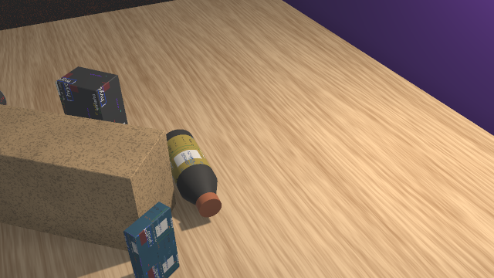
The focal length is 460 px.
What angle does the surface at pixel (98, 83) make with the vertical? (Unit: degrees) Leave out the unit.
89

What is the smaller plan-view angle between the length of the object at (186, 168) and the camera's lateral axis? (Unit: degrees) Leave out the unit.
66

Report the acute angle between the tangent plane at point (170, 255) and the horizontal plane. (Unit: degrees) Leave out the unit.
90

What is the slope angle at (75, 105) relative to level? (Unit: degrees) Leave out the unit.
90

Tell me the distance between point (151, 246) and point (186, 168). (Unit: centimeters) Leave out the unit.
14.7

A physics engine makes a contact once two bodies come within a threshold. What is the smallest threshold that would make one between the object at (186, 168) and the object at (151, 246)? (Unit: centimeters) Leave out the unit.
6.2

